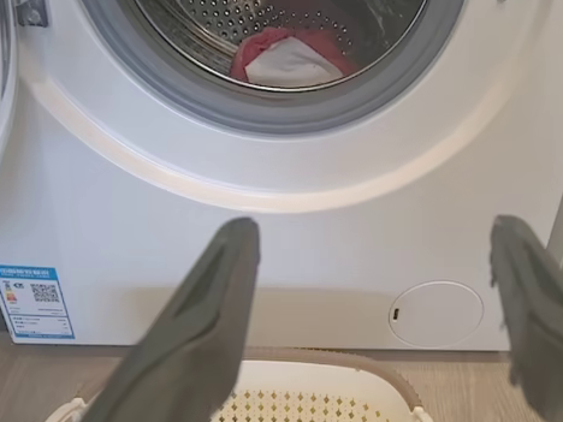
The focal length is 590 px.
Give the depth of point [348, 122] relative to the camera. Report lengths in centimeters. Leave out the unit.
57.0
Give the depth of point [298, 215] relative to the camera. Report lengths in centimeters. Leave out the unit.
61.5
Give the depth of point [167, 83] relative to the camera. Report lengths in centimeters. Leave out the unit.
56.1
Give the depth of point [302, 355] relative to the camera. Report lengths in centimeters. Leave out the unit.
56.4
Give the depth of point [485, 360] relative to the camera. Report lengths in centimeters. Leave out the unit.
74.3
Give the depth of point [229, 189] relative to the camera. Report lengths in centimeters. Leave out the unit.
61.9
